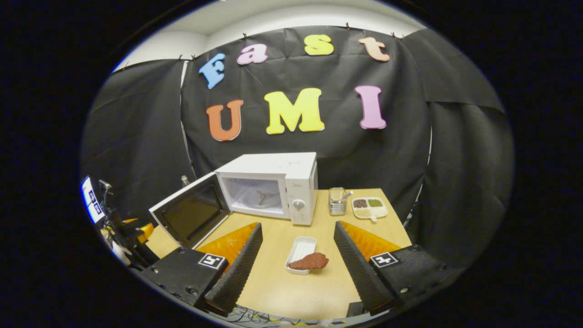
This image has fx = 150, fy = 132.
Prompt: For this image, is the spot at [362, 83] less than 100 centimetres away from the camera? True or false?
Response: True

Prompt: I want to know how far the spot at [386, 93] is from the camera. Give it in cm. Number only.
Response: 63.5

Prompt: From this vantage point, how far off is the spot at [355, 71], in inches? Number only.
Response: 25.8

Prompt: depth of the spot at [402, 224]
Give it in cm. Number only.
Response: 90.1

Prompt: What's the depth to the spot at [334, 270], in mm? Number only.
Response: 318

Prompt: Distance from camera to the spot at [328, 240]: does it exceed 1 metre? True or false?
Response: False

